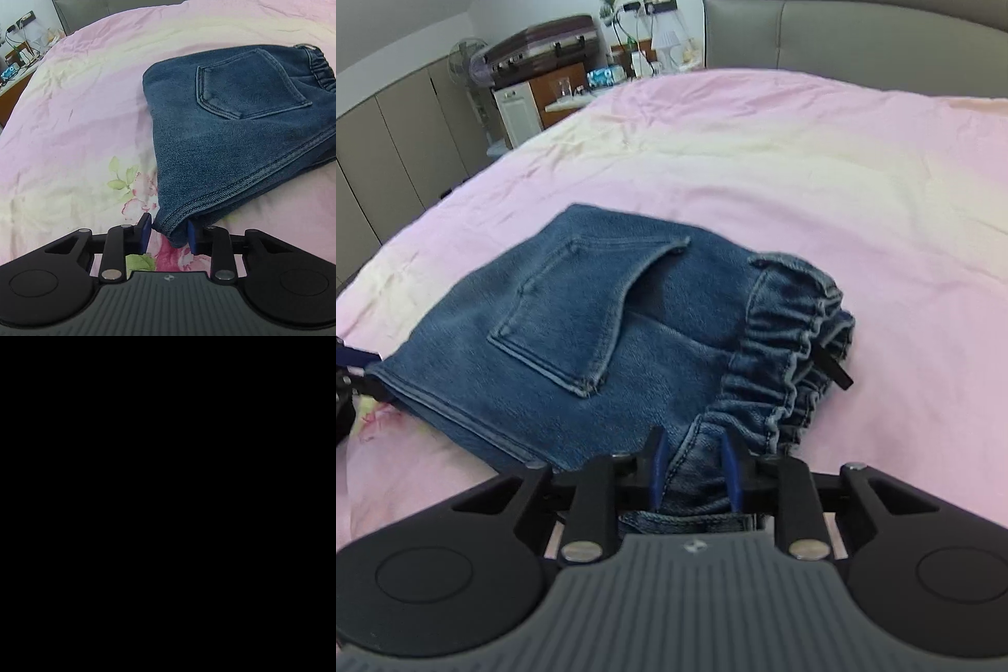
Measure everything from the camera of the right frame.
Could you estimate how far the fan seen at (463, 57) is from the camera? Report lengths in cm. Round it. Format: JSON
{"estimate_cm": 169}

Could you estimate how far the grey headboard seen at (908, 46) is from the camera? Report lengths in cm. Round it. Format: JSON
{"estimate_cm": 58}

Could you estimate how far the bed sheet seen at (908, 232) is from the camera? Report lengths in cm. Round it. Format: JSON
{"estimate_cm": 30}

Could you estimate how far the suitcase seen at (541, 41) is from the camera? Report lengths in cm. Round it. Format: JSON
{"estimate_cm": 120}

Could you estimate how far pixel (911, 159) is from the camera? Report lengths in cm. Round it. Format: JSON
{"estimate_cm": 38}

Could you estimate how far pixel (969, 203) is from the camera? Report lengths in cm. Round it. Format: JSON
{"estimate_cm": 31}

